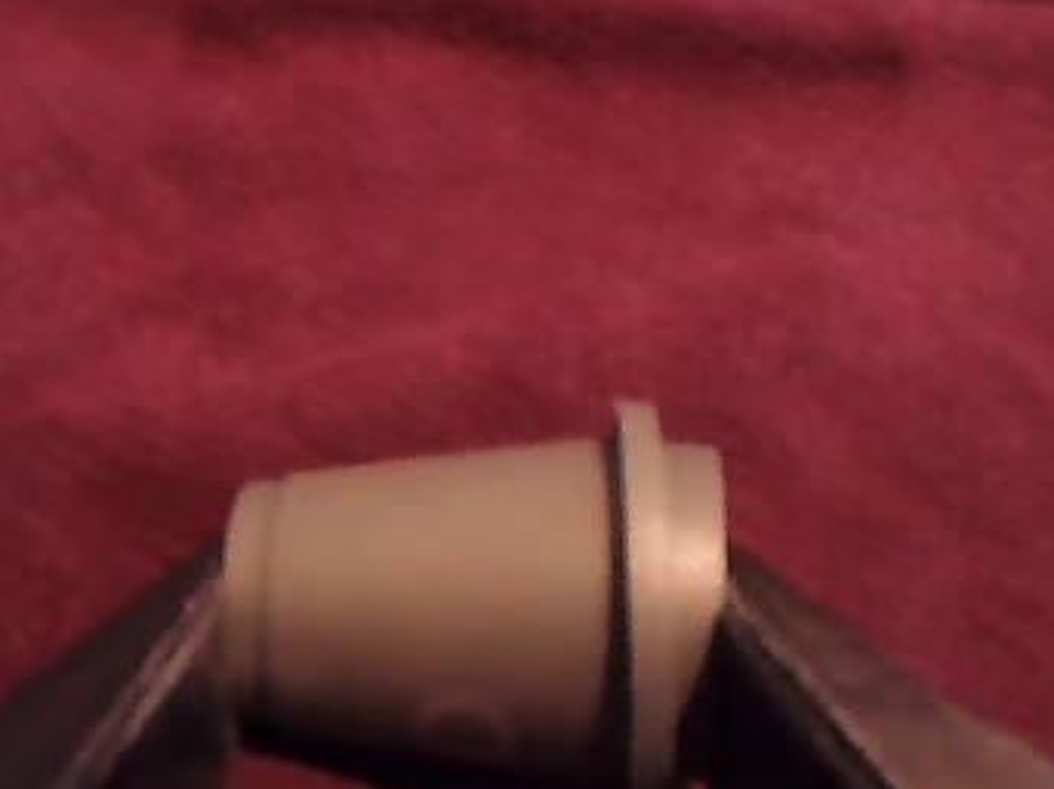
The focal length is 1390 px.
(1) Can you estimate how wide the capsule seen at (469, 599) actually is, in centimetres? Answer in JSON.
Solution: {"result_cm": 2.6}
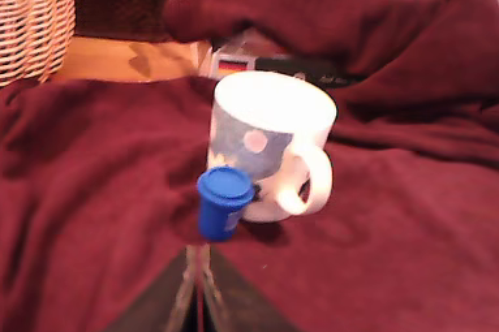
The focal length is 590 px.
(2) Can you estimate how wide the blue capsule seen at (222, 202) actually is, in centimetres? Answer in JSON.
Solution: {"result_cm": 3.2}
